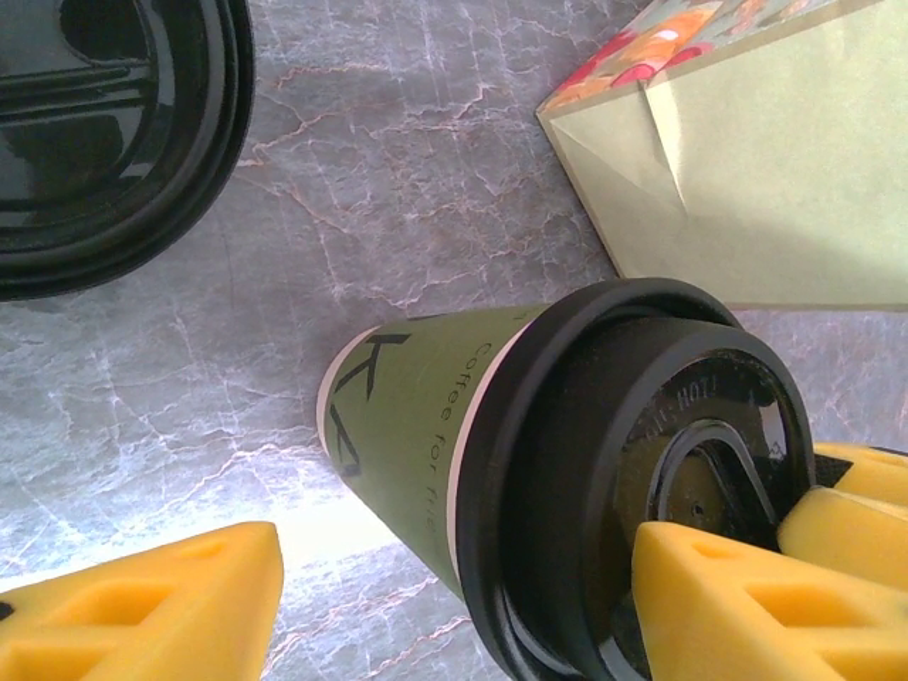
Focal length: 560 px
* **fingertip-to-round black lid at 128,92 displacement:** left: 2.6 inches, up: 2.7 inches and forward: 2.0 inches
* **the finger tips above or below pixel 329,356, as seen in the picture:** below
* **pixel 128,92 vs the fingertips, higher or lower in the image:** higher
